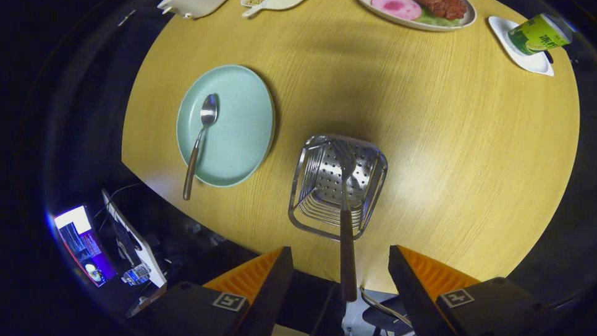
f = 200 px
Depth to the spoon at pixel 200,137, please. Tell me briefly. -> Estimated at 0.318 meters.
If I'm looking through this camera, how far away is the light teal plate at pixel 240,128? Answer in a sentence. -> The light teal plate at pixel 240,128 sits about 0.303 meters away.
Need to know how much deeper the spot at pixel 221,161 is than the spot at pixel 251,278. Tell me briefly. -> Approximately 0.229 meters.
